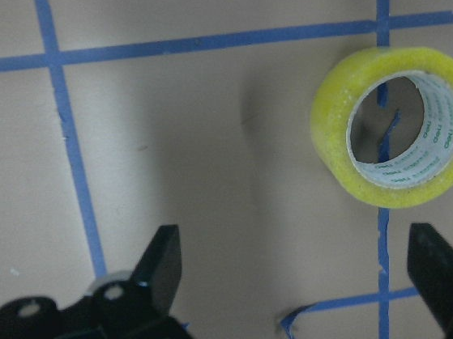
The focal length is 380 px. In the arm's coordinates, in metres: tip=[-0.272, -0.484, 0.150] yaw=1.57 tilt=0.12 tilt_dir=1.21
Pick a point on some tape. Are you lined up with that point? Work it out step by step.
Tape: at (415, 177)
Going straight down, the gripper lands at: (264, 148)
Error right in the image: about 0.106 m
Error up in the image: about -0.016 m
Image right, in the arm's axes = (cos(yaw), sin(yaw)) = (cos(1.57), sin(1.57)) = (0.001, 1.000)
Image up, in the arm's axes = (-sin(yaw), cos(yaw)) = (-1.000, 0.001)
Move = error right * image right + error up * image up = 0.106 * (0.001, 1.000) + (-0.016) * (-1.000, 0.001) = (0.016, 0.106) m
Goal = tip + move = (-0.272, -0.484) + (0.016, 0.106) = (-0.256, -0.378) m
Distance to move = sqrt(0.016^2 + 0.106^2) = 0.107 m
Lined up (within 0.02 m)? 0.107 >= 0.02, so no
